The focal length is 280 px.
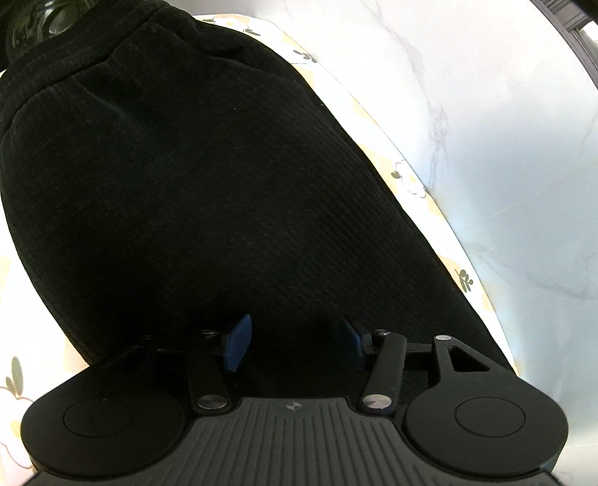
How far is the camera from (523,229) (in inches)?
10.61

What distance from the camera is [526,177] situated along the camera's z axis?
0.246 metres

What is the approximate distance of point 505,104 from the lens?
0.233 m

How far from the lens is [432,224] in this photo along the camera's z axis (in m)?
0.359

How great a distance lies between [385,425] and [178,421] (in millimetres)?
47

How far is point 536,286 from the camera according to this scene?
26.9 centimetres

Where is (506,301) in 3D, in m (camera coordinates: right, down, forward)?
(0.299, 0.071, 0.313)

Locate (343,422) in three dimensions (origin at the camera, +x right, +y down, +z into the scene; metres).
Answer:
(0.010, 0.038, 0.054)

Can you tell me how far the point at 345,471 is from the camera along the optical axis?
0.039 m

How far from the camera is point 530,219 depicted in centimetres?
25.8

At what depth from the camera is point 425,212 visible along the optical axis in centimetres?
36.2

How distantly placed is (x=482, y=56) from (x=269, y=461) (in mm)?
414

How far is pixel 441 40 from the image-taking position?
0.257 meters

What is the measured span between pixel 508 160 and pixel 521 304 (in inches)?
7.73

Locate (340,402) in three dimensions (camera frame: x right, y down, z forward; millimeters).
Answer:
(10, 37, 60)
